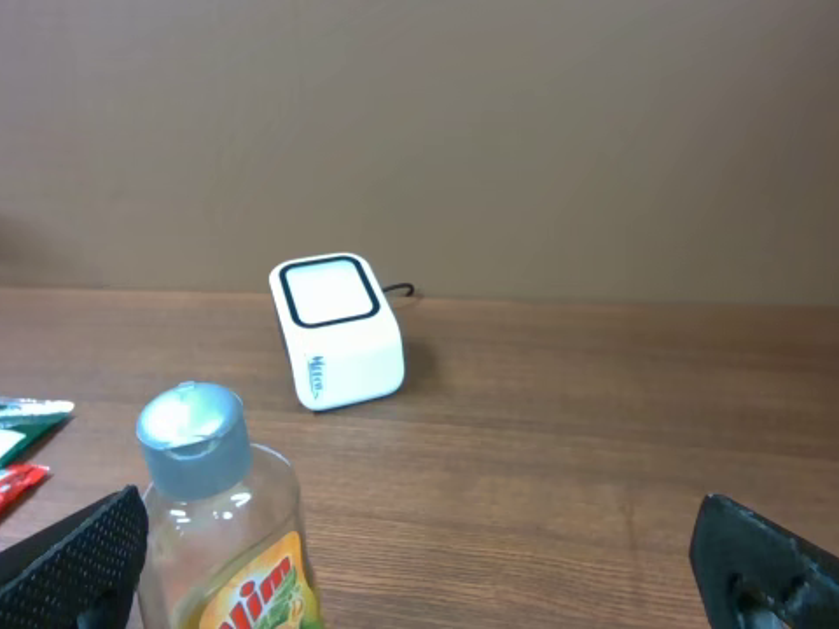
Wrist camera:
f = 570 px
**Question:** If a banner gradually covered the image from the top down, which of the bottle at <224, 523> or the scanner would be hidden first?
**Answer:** the scanner

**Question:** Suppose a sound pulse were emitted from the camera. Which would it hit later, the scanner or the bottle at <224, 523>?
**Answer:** the scanner

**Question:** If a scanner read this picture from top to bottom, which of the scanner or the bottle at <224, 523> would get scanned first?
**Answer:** the scanner

